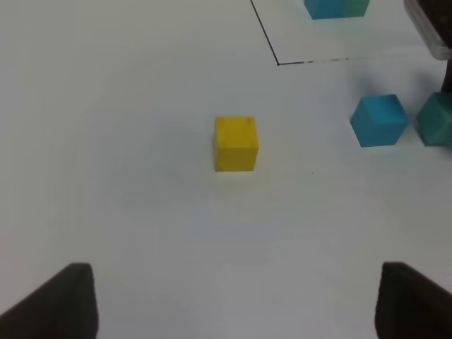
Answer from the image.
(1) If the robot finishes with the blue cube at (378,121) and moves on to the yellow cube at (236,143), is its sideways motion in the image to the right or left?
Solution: left
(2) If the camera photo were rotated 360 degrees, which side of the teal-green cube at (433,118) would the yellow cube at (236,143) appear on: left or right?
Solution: left
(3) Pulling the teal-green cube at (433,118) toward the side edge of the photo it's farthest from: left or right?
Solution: left
